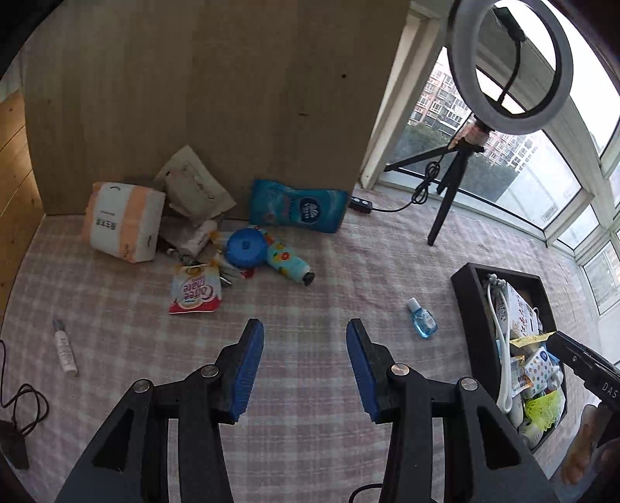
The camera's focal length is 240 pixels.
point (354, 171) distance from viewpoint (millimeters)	277
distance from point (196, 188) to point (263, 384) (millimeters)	225
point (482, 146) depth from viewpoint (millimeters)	258
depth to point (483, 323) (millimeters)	259
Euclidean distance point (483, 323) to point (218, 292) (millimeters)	347
